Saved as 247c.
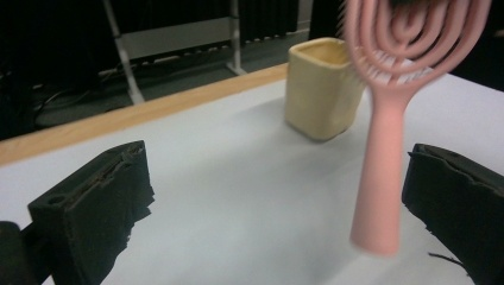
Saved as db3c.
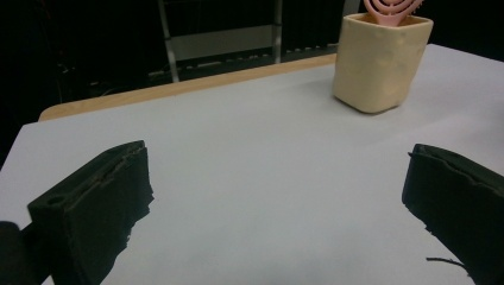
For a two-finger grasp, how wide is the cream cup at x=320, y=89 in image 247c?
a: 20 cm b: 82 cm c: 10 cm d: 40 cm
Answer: c
